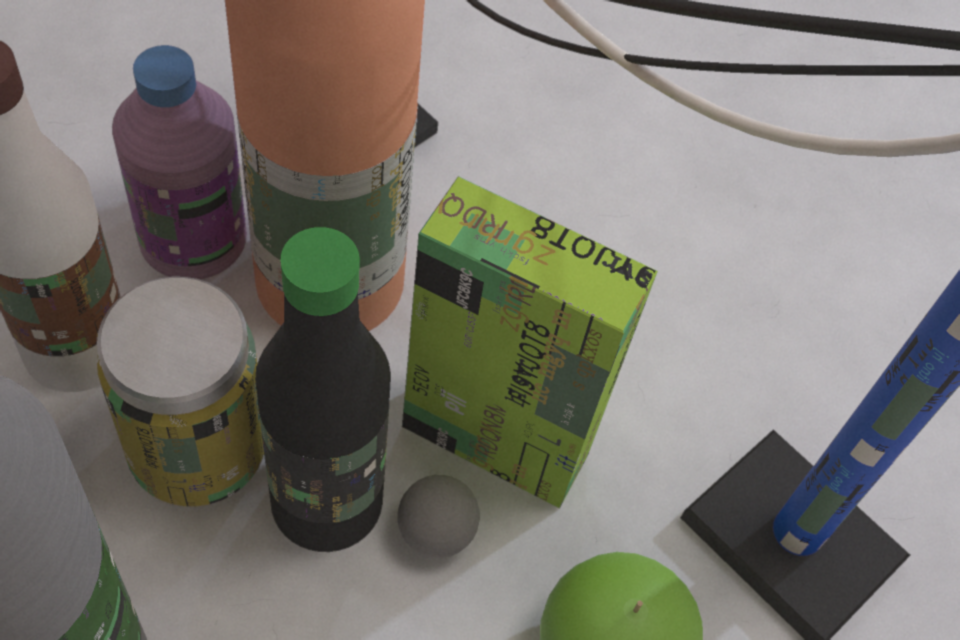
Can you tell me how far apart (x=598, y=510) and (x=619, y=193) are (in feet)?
0.71

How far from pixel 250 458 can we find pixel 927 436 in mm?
385

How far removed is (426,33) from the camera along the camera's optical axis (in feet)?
2.85

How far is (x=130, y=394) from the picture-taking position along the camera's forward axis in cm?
58.1

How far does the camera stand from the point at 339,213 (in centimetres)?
63.4

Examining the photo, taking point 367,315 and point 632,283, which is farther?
point 367,315

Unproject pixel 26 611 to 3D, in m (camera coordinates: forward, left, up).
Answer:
(0.447, 0.158, -0.101)

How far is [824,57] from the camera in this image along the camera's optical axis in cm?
89.2

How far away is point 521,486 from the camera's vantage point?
2.293 ft

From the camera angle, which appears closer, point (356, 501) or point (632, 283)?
point (632, 283)

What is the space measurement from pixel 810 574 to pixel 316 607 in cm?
25.8

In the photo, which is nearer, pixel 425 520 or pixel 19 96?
pixel 19 96

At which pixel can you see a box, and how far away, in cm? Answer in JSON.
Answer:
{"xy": [516, 338], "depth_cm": 58.2}

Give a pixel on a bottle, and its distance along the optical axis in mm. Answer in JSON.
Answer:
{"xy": [323, 399], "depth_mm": 542}

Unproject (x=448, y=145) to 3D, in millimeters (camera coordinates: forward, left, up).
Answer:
(821, 20, 112)

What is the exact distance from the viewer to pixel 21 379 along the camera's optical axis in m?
0.71

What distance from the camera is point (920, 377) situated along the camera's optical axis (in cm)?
52.0

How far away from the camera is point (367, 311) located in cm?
72.4

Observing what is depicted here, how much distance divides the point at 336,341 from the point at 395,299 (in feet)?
0.75
